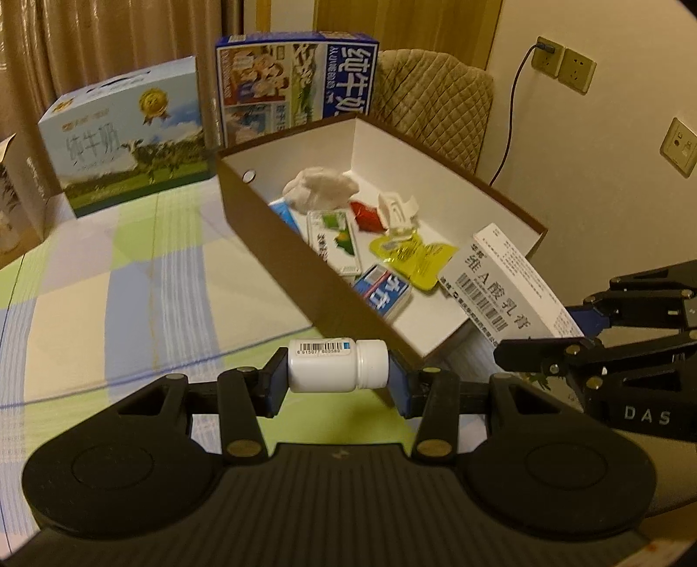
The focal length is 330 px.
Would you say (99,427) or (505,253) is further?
(505,253)

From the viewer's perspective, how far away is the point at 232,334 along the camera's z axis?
1.099ft

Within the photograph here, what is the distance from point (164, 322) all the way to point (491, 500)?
1.218ft

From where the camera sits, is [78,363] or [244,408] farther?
[78,363]

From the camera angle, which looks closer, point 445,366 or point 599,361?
point 599,361

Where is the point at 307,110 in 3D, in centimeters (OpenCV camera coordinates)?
(-5.9, -29.5, 52.6)

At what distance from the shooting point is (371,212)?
0.44 meters

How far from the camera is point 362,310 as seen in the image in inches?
9.52

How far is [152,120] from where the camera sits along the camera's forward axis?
38.6 centimetres

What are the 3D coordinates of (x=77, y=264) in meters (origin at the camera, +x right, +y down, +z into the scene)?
(-0.392, -0.017, 0.368)

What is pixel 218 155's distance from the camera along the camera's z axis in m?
0.35

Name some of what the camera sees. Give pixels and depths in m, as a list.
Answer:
- brown box (270,244): 0.335 m
- white bottle (338,366): 0.133 m
- checked cloth (131,278): 0.365 m

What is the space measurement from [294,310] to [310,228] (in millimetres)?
107

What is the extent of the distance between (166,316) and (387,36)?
0.66 m

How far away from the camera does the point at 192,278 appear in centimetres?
37.7

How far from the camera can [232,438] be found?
63 mm

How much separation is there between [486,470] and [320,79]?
22.64 inches

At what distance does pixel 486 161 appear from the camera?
829mm
